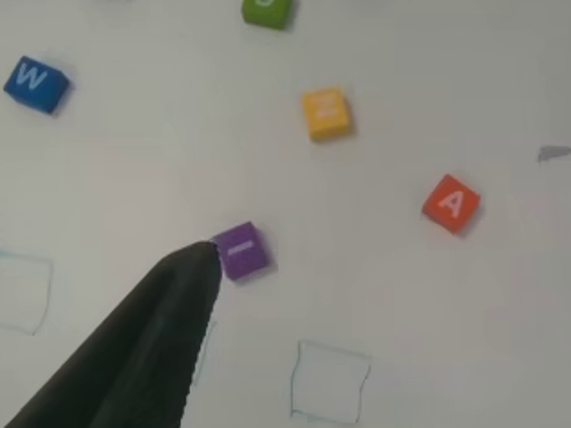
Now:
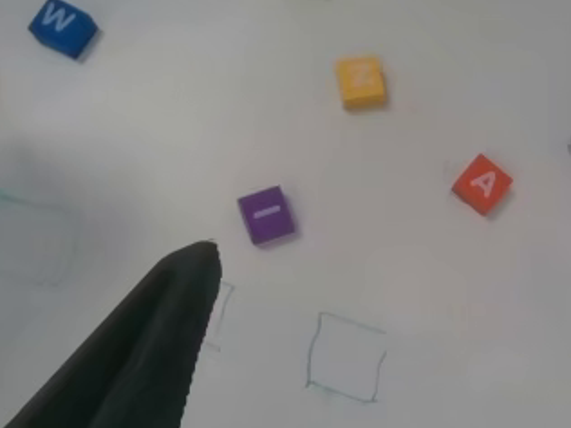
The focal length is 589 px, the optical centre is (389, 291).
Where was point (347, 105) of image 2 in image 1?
[314, 136]
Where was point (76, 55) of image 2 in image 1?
[50, 110]
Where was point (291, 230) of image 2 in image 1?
[267, 263]
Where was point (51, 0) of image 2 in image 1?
[23, 61]
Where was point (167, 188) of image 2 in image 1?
[144, 232]
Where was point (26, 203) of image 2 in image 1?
[10, 256]
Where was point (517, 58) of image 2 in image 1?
[479, 76]
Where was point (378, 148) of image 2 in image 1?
[347, 176]
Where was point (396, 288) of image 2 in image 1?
[373, 312]
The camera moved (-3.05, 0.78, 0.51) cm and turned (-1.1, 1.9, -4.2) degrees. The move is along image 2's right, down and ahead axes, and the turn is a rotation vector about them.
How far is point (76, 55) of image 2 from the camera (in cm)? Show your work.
Same point in image 1: (50, 110)
Lens distortion: small
Corrected for the turn = (50, 110) rotated by (1.1, -1.9, 4.2) degrees = (36, 68)
Shift in x = 36 − 76 = -40 px
Pixels from centre = 36 − 389 = -353 px
Depth = (focal length × move right − pixels from centre × move ahead) / shift = (589 × (-3.05) − (-353) × 0.51) / (-40) = (-1796.45 − (-180.03)) / (-40) = -1616.42 / (-40) = 40.4 cm
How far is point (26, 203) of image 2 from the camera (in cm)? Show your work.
Same point in image 1: (10, 256)
Lens distortion: small
Corrected for the turn = (10, 256) rotated by (1.1, -1.9, 4.2) degrees = (-15, 215)
Shift in x = -15 − 26 = -41 px
Pixels from centre = -15 − 389 = -404 px
Depth = (focal length × move right − pixels from centre × move ahead) / shift = (589 × (-3.05) − (-404) × 0.51) / (-41) = (-1796.45 − (-206.04)) / (-41) = -1590.41 / (-41) = 38.8 cm
